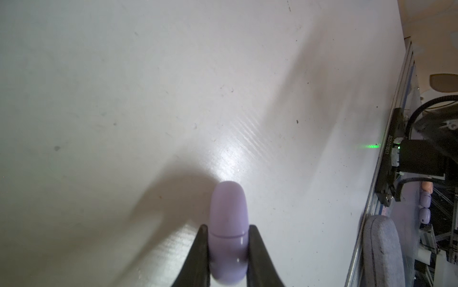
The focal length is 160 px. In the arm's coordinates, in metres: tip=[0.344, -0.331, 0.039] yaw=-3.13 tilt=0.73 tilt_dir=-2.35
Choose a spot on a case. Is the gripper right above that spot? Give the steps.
Case: pixel (228, 203)
Going straight down, the gripper lands at: (209, 219)
Error right in the image ≈ -0.008 m (as if seen from straight overhead; perspective puts the point's pixel right of the landing spot)
Error up in the image ≈ 0.022 m
Image right, in the arm's axes = (cos(yaw), sin(yaw)) = (cos(-3.13), sin(-3.13)) = (-1.000, -0.012)
Image up, in the arm's axes = (-sin(yaw), cos(yaw)) = (0.012, -1.000)
Move = error right · image right + error up · image up = -0.008 · (-1.000, -0.012) + 0.022 · (0.012, -1.000) = (0.008, -0.022) m
Target = tip + move = (0.344, -0.331) + (0.008, -0.022) = (0.352, -0.353) m
Length of the move = √(0.008² + (-0.022)²) = 0.023 m
Lined up (within 0.02 m)? 0.023 ≥ 0.02, so no
